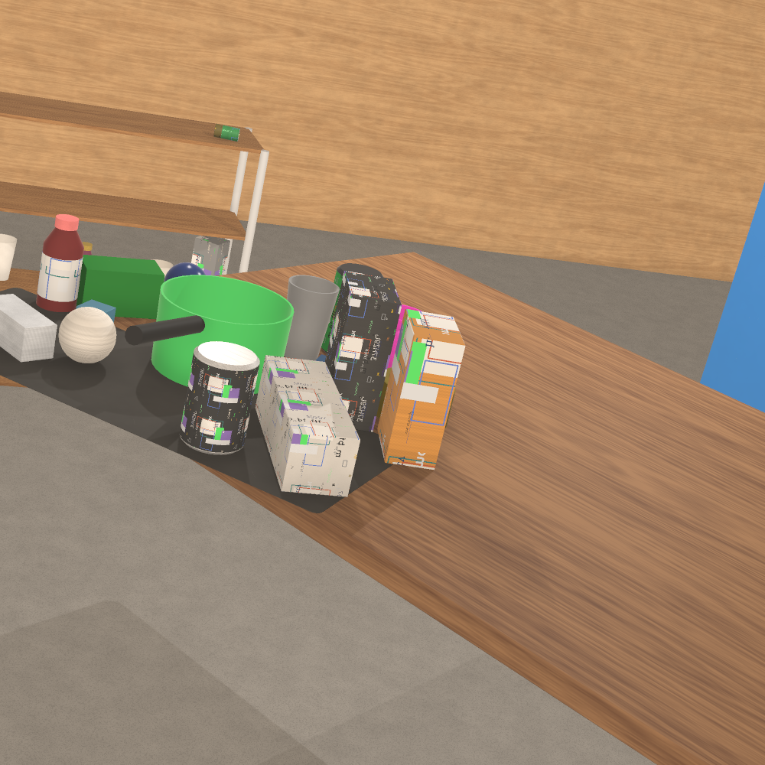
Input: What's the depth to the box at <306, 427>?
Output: ~1.47 m
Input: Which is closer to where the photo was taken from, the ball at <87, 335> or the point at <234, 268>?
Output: the ball at <87, 335>
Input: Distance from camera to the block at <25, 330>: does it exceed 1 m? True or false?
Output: true
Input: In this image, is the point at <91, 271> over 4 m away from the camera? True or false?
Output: false
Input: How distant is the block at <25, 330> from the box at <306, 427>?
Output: ~0.39 m
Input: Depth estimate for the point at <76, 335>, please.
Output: ~1.64 m
